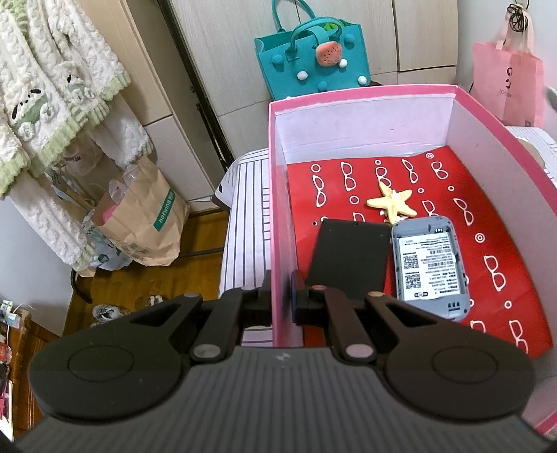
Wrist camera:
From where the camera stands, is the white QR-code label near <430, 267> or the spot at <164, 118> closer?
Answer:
The white QR-code label near <430, 267>
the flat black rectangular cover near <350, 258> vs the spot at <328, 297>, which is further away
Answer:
The flat black rectangular cover near <350, 258>
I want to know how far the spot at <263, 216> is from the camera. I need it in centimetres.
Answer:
About 29.0 cm
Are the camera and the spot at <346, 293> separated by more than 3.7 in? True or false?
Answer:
True
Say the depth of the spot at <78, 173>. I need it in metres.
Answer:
About 0.892 m
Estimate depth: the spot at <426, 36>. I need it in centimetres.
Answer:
About 71.1 cm
